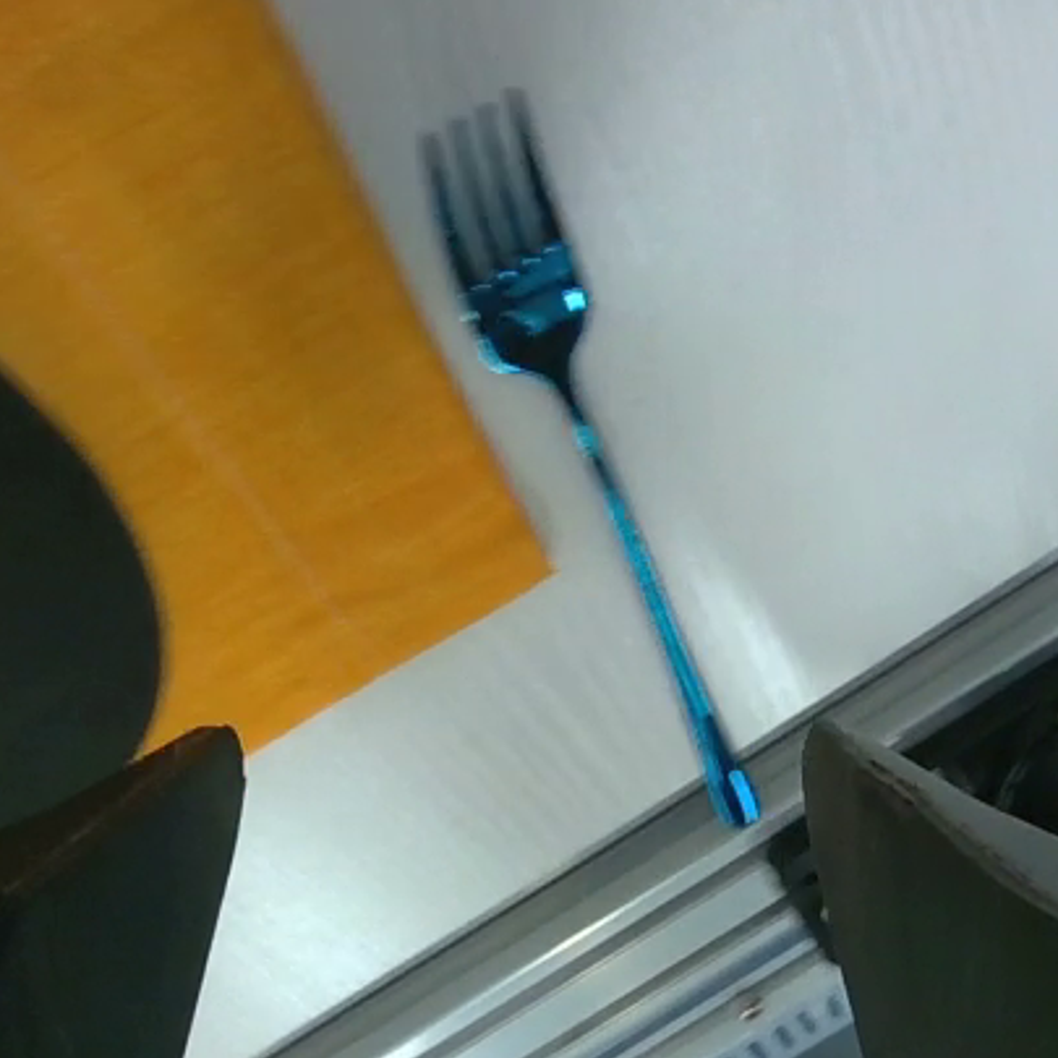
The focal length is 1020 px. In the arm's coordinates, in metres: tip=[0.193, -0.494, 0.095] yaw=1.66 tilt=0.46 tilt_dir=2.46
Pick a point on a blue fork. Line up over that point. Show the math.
Blue fork: pixel (526, 291)
Where the gripper would land: (403, 520)
Gap right in the image: about 0.026 m
Gap up in the image: about 0.045 m
Image right, in the arm's axes = (cos(yaw), sin(yaw)) = (cos(1.66), sin(1.66)) = (-0.089, 0.996)
Image up, in the arm's axes = (-sin(yaw), cos(yaw)) = (-0.996, -0.089)
Move = gap right * image right + gap up * image up = 0.026 * (-0.089, 0.996) + 0.045 * (-0.996, -0.089) = (-0.047, 0.022) m
Target = tip + move = (0.193, -0.494) + (-0.047, 0.022) = (0.146, -0.472) m
Distance to move = sqrt((-0.047)^2 + 0.022^2) = 0.052 m
Lined up to begin with (within 0.02 m)? 0.052 >= 0.02, so no
